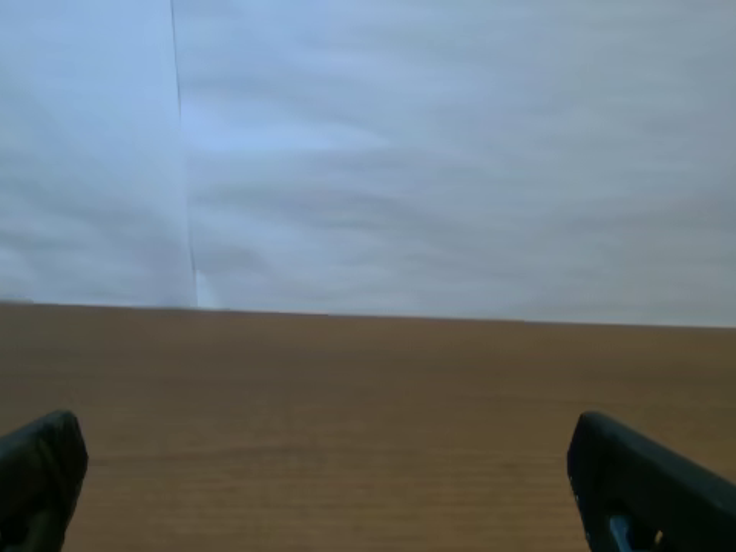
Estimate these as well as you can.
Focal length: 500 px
The surface at (709, 57) sits 0.569 metres from the camera.
The estimated depth of the surface at (611, 348) from the camera is 0.654 metres.
In this image, the surface at (609, 344) is behind the surface at (390, 497) by roughly 0.250 metres.
Measured from the camera, the farther of the surface at (354, 89) and the surface at (203, 453) is the surface at (354, 89).
The z-distance from the camera to the surface at (238, 63) is 0.570 metres.
